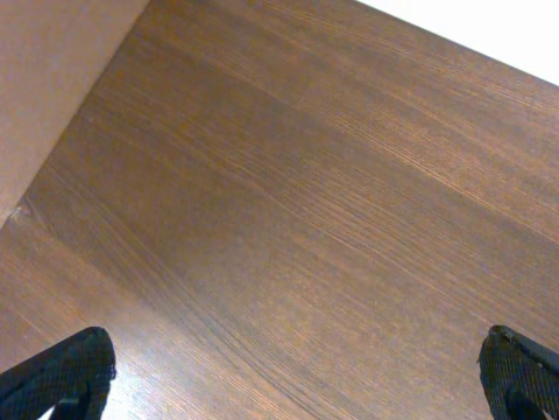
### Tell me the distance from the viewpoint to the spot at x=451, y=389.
Its depth is about 34.8cm.

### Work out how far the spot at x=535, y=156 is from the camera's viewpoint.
Approximately 36.8cm.

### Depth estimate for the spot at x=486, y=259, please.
36.1cm from the camera.

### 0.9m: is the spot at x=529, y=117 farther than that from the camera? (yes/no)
no

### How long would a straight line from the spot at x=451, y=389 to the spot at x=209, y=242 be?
That's roughly 28.9cm.

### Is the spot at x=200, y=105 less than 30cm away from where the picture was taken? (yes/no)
no

